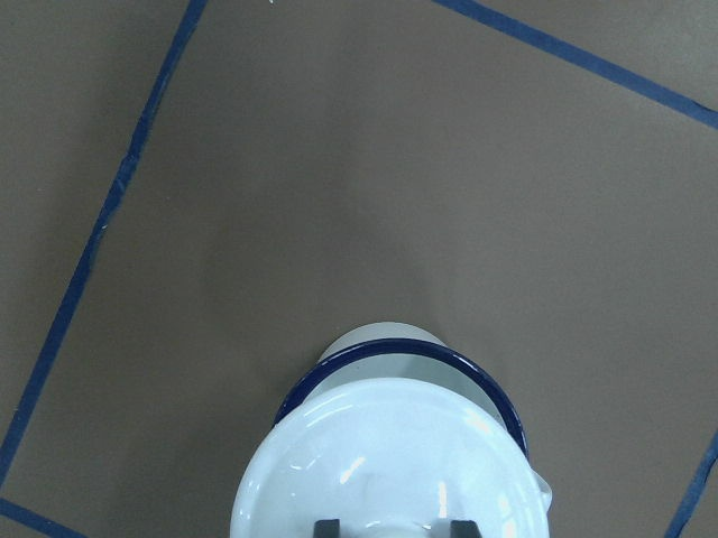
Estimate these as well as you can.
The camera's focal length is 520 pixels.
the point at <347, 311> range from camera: 31.7 centimetres
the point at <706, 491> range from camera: 31.7 centimetres
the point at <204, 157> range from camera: 31.5 centimetres
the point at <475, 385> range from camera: 22.1 centimetres
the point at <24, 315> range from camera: 31.9 centimetres
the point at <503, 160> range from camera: 31.2 centimetres
